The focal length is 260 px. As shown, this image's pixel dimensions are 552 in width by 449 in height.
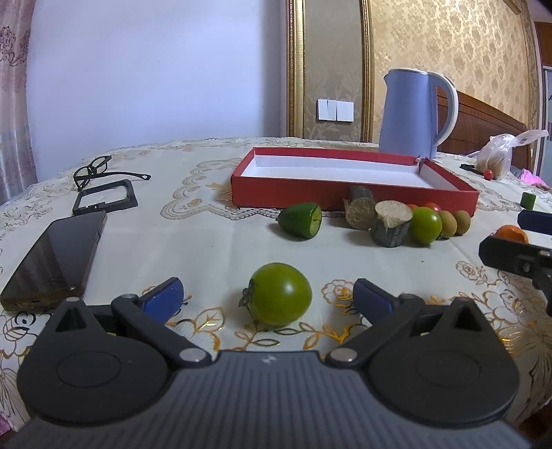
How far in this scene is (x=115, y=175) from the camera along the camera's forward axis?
16.59 inches

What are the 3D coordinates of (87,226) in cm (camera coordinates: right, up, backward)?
(-18.7, -0.8, -21.7)

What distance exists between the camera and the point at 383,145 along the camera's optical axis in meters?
0.56

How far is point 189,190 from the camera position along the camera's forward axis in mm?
328

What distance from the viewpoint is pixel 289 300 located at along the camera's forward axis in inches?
4.78

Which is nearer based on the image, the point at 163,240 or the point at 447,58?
the point at 163,240

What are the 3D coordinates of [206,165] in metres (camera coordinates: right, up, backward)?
(-0.114, 0.096, -0.452)

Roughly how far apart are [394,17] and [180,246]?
146.1 centimetres

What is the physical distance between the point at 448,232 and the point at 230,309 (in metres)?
0.21

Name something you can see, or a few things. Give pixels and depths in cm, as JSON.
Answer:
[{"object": "empty red tray", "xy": [299, 193], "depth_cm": 26.5}, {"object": "cut green fruit", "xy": [301, 219], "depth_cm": 21.0}, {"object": "green tomato", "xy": [280, 298], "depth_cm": 12.1}, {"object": "blue kettle", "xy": [412, 114], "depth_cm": 48.0}, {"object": "phone", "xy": [55, 256], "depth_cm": 16.2}]

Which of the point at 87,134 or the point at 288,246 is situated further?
the point at 87,134

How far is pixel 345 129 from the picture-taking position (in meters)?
1.04

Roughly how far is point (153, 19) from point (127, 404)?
1210mm

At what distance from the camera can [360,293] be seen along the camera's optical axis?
125mm

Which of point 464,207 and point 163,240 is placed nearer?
point 163,240

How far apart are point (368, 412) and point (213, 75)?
111.0 centimetres

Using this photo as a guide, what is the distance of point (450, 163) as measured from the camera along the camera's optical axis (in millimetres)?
583

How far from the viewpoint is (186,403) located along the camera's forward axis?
4.2 centimetres
